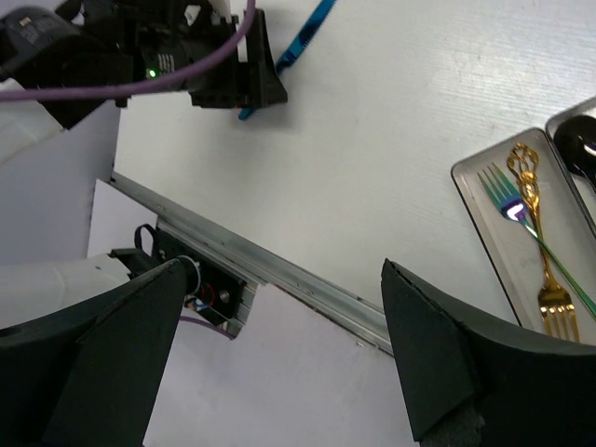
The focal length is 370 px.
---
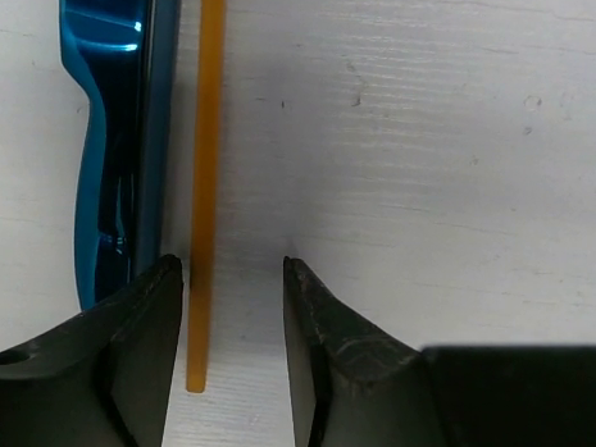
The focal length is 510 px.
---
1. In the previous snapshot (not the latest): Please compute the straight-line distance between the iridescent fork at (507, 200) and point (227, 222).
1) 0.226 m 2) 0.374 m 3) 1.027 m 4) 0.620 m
2
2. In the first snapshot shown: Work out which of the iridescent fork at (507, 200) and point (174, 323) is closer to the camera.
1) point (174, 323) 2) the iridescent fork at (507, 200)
1
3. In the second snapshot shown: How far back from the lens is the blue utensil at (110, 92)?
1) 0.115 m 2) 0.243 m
1
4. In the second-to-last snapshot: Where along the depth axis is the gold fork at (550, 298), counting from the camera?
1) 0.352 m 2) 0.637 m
1
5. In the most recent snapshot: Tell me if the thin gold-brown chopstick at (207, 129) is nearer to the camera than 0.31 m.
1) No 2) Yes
2
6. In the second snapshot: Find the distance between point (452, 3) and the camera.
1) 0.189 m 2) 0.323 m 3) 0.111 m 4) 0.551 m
3
